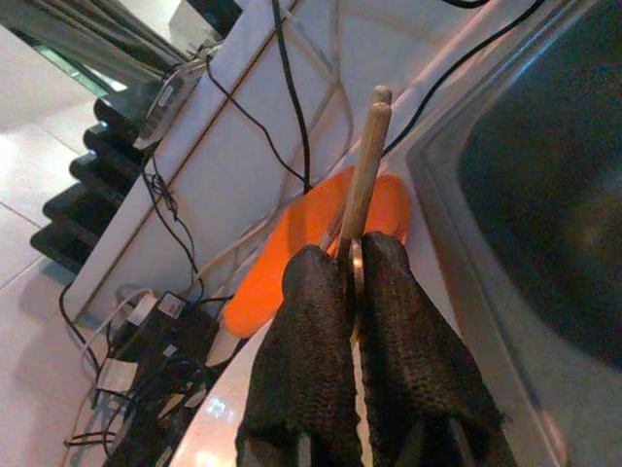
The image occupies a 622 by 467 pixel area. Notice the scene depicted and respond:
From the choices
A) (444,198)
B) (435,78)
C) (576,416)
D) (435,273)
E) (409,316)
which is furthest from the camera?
(435,78)

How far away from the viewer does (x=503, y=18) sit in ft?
1.343

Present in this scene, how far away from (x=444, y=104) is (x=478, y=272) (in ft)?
0.878

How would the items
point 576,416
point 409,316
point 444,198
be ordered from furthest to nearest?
point 444,198 → point 576,416 → point 409,316

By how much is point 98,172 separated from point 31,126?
48.5 centimetres

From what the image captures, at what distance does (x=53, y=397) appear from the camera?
0.618 metres

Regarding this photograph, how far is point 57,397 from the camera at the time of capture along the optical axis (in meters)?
0.621

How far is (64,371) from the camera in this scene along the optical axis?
649 millimetres

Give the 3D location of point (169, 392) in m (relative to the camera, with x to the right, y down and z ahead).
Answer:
(-0.202, 0.223, 0.547)

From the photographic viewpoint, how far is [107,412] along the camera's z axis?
2.038ft

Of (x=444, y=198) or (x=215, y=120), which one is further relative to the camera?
(x=215, y=120)

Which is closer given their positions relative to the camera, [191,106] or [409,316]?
[409,316]

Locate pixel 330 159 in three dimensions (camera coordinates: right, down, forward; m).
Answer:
(0.022, -0.096, 0.512)

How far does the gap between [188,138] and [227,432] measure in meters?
0.379

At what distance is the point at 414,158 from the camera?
0.410 m

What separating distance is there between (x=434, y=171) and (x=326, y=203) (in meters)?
0.114

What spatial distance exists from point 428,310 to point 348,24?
43.1cm

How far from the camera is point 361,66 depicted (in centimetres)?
45.1

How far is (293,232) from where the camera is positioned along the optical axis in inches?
17.20

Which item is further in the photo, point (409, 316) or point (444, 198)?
point (444, 198)

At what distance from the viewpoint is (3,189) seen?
78.9cm

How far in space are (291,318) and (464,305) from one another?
0.591ft

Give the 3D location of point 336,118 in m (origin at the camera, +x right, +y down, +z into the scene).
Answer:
(0.028, -0.141, 0.483)
